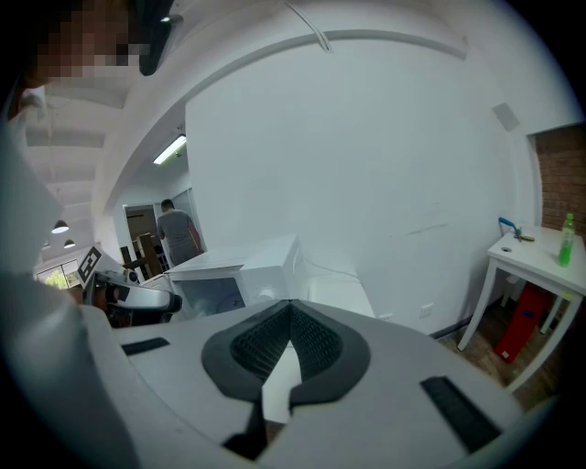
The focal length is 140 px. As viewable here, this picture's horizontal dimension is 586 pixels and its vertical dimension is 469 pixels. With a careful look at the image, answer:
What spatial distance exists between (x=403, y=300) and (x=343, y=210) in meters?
0.627

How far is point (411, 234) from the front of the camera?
556 millimetres

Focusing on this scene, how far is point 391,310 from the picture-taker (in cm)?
64.4

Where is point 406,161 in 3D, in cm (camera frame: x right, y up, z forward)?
(54.0, 34.1, 49.6)

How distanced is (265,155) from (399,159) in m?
0.644

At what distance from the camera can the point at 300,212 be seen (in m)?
0.655

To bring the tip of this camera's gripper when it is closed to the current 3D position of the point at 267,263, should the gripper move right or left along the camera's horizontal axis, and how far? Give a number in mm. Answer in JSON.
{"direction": "left", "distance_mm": 43}

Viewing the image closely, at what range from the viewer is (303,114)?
0.553m

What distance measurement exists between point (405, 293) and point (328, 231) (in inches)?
22.49

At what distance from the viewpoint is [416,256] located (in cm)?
56.7

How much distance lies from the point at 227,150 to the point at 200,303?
78.2 centimetres

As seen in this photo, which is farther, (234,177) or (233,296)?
(234,177)

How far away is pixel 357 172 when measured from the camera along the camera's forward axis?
56.3cm

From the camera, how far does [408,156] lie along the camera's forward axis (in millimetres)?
488

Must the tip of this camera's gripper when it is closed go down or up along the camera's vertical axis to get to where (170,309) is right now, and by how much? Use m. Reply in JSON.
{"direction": "down", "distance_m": 0.040}

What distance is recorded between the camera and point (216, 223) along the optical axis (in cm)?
77.5

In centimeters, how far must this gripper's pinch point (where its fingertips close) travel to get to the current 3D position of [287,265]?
19.4

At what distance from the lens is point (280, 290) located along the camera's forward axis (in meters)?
0.271

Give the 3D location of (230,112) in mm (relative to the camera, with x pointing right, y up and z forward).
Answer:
(-359, 716, 619)

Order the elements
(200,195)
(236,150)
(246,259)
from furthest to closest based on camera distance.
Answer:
(200,195)
(236,150)
(246,259)

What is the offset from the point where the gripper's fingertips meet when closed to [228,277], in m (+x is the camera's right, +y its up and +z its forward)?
(-0.151, -0.054, 0.216)

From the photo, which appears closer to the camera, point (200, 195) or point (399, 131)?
point (399, 131)

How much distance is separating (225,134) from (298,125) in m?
0.420

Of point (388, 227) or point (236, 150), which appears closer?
point (388, 227)

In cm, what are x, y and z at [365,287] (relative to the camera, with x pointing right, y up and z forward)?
(38.6, -27.5, 64.9)

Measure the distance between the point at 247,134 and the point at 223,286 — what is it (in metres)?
0.803

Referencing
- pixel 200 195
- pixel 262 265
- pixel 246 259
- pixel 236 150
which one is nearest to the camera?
pixel 262 265
